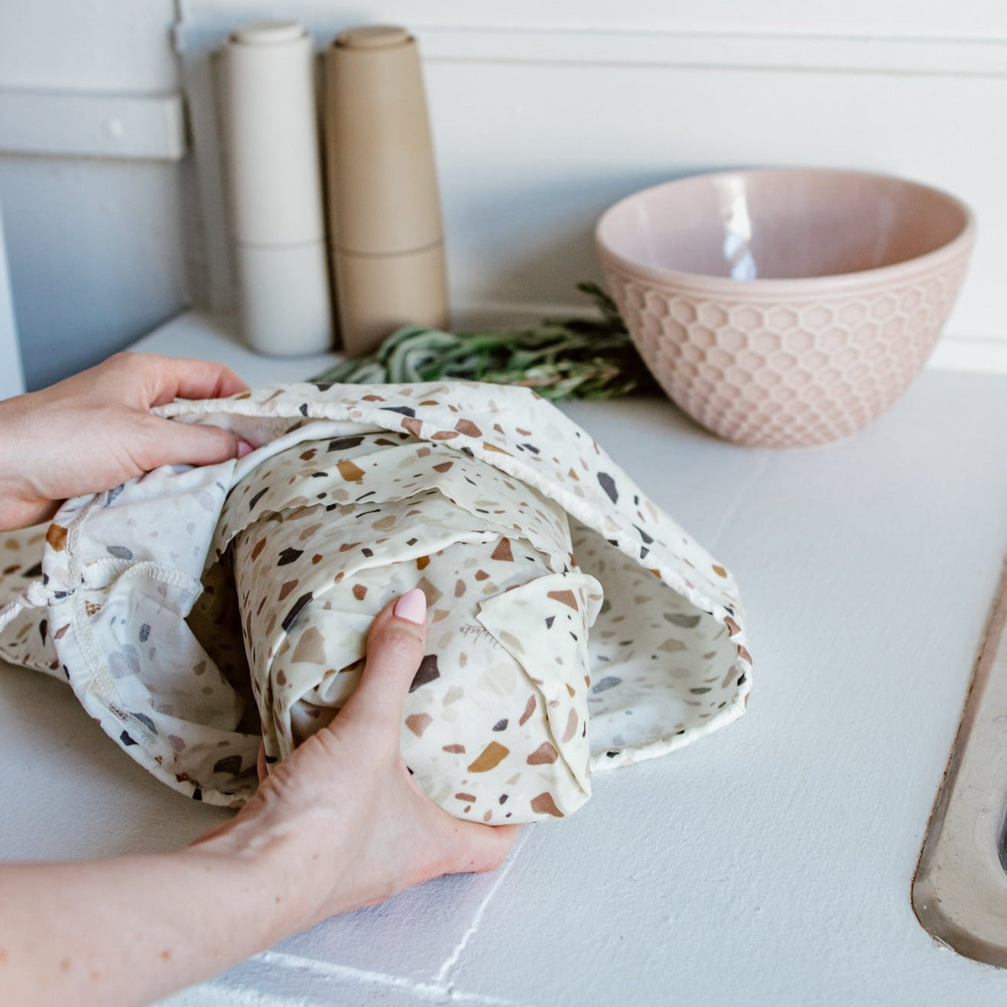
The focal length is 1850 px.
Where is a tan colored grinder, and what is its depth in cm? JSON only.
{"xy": [383, 188], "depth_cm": 120.8}
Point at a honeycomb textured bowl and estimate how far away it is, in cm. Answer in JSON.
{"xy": [787, 295], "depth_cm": 102.4}
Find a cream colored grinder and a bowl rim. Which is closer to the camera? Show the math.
Cream colored grinder: pixel (275, 187), depth ≈ 123.1 cm
Bowl rim: pixel (797, 281), depth ≈ 102.1 cm
Compare the depths: 102.1 < 123.1
Answer: bowl rim
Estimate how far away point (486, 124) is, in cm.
126.1
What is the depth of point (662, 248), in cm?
117.5
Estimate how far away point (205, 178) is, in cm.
134.5
